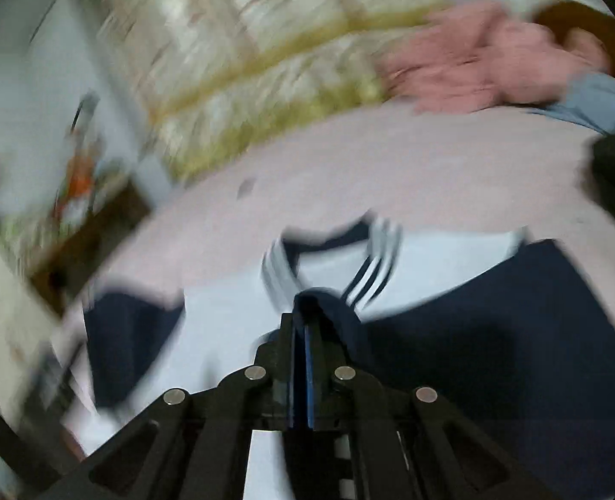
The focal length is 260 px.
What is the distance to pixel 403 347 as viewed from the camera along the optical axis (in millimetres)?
187

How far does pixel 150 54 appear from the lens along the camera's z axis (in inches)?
31.24

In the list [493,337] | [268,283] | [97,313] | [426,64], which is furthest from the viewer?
[426,64]

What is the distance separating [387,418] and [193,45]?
51.84 inches

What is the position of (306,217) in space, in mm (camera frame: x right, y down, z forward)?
(-2, -52, 426)

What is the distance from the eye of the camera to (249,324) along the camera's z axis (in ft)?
0.924

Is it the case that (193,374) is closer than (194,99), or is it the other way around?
(193,374)

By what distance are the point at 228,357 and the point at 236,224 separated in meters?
0.323

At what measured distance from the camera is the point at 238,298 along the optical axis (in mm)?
328

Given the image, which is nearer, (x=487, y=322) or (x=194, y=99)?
(x=487, y=322)

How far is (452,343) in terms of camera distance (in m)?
0.170

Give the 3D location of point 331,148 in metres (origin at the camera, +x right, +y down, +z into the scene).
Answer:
(0.065, -0.277, 0.681)

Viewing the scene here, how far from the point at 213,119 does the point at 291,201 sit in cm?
82.2

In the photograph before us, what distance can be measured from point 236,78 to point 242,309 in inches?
41.77

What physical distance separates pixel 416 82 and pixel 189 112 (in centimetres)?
95.0

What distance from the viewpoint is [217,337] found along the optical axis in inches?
11.04

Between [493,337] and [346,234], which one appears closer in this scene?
[493,337]

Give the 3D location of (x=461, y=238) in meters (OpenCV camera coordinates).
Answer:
(0.170, -0.013, 0.257)

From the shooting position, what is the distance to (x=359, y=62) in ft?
2.646

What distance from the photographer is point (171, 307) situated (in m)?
0.361

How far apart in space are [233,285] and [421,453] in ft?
1.088

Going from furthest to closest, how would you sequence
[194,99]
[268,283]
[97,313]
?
[194,99]
[97,313]
[268,283]

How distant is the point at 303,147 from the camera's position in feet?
2.603
